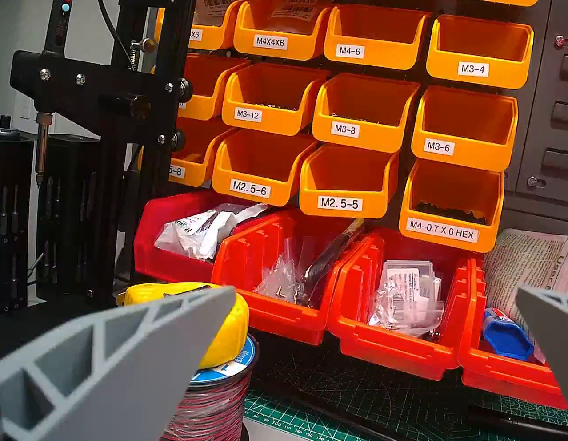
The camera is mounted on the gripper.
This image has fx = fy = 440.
distance camera the spot at (335, 217)
A) 0.975 meters
B) 0.458 meters
B
depth from camera for the yellow bins @ (362, 52)
A) 0.585 meters
B) 0.387 meters
B
What's the depth of the spot at (409, 160) in this frame?
A) 0.439 meters
B) 0.661 meters
A
